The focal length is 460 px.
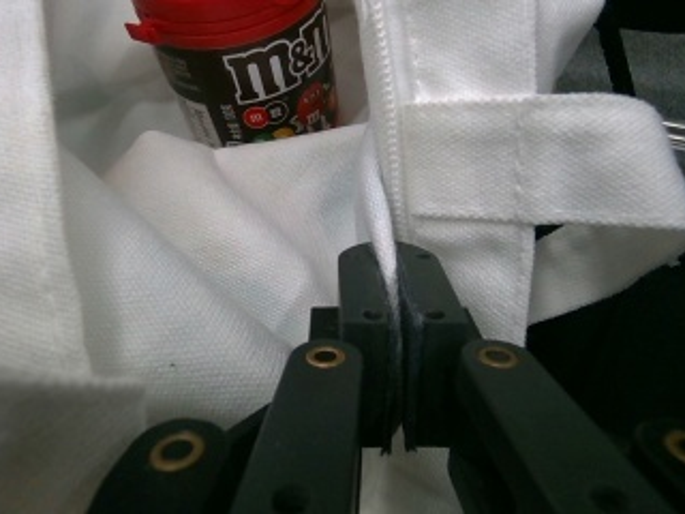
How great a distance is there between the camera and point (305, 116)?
177 millimetres

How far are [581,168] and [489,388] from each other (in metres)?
0.055

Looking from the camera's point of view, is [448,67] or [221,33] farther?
[221,33]

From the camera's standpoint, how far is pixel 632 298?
0.263 m

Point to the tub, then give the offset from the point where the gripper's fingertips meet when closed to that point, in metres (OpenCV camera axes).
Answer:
(242, 63), offset (-0.041, -0.069, 0.035)

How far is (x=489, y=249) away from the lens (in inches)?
4.11

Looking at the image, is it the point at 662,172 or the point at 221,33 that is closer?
the point at 662,172

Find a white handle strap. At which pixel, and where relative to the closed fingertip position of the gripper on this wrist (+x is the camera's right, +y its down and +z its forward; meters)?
(568, 159), offset (0.037, -0.026, -0.019)

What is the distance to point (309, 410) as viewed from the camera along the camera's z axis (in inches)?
2.31

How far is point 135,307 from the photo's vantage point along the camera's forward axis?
87 mm

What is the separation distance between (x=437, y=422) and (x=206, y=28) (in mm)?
127

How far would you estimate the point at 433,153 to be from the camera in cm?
10.1

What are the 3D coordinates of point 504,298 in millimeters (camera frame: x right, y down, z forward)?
(36, 9, 104)

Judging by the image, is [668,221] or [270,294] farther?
[270,294]

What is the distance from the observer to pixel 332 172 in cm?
16.3

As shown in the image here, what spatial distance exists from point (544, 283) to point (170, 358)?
86mm

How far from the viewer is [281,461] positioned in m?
0.051

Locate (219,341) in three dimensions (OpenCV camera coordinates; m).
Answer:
(-0.023, 0.016, 0.088)

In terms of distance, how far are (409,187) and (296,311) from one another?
0.040 metres
